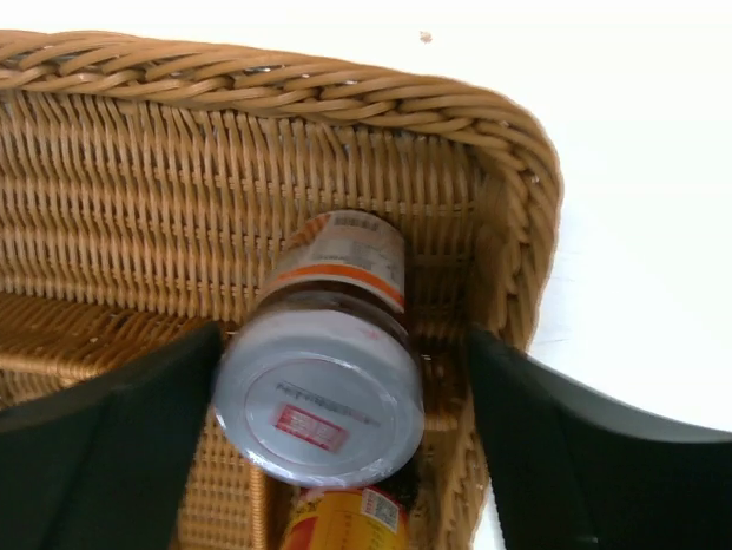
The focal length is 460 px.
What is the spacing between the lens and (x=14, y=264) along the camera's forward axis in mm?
238

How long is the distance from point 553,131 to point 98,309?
23.4 cm

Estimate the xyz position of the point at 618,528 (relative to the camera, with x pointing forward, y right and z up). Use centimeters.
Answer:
(6.5, 3.6, -3.6)

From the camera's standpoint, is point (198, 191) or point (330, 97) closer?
point (330, 97)

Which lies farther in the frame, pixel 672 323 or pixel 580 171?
pixel 672 323

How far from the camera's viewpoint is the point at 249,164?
0.20 meters

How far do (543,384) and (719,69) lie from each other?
16.3 cm

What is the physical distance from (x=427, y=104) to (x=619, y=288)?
0.467 feet

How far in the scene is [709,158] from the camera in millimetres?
189

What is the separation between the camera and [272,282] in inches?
5.62

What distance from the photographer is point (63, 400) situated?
84mm

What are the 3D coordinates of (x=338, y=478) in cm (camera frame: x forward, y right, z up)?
(14.1, -0.8, -6.2)

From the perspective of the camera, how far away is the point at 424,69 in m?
0.19

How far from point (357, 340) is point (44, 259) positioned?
0.20 metres

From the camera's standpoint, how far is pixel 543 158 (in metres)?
0.14

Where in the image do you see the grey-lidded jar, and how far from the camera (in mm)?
(321, 392), 128 mm

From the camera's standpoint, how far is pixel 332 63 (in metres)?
0.14

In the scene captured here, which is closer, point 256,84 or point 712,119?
point 256,84
